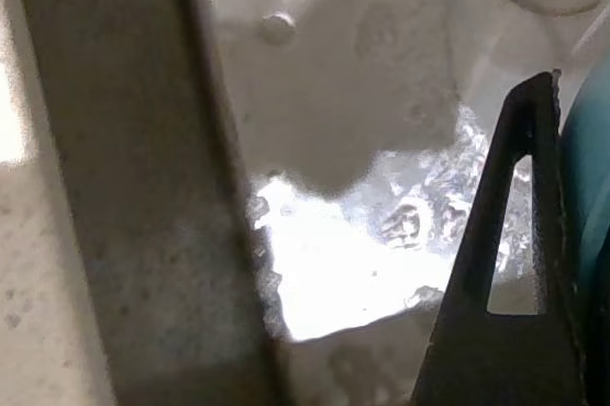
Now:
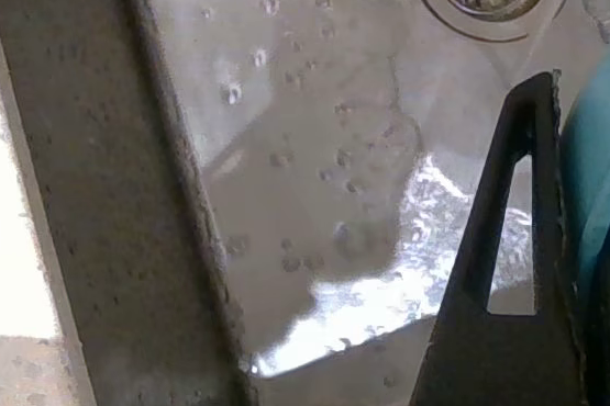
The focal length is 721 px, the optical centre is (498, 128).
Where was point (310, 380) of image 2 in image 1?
[342, 345]
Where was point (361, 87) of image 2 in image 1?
[408, 53]
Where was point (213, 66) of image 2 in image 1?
[257, 20]
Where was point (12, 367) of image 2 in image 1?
[35, 385]
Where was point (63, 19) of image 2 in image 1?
out of view
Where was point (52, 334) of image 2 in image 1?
[74, 356]
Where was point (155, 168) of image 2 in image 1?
[194, 132]
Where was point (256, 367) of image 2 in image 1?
[287, 331]
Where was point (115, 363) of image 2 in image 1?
[140, 369]
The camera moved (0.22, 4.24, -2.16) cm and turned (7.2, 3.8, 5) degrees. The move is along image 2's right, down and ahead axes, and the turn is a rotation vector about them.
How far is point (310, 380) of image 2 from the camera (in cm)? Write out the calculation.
In image 1: (342, 345)
Lens distortion: small
With the camera's turn undone = (342, 345) rotated by (-7.2, -3.8, -5) degrees = (307, 469)
Parallax in y = 469 - 380 = 89 px
Pixels from centre = 469 - 128 = 341 px
Depth = (focal length · move down - pixels from centre · move ahead) / parallax = (721 · 4.24 - 341 · (-2.16)) / 89 = (3057.04 - (-736.56)) / 89 = 3793.6 / 89 = 42.6 cm
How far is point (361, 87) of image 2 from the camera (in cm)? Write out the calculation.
In image 1: (408, 53)
Lens distortion: small
With the camera's turn undone = (408, 53) rotated by (-7.2, -3.8, -5) degrees = (357, 154)
Parallax in y = 154 - 87 = 67 px
Pixels from centre = 154 - 128 = 26 px
Depth = (focal length · move down - pixels from centre · move ahead) / parallax = (721 · 4.24 - 26 · (-2.16)) / 67 = (3057.04 - (-56.16)) / 67 = 3113.2 / 67 = 46.5 cm
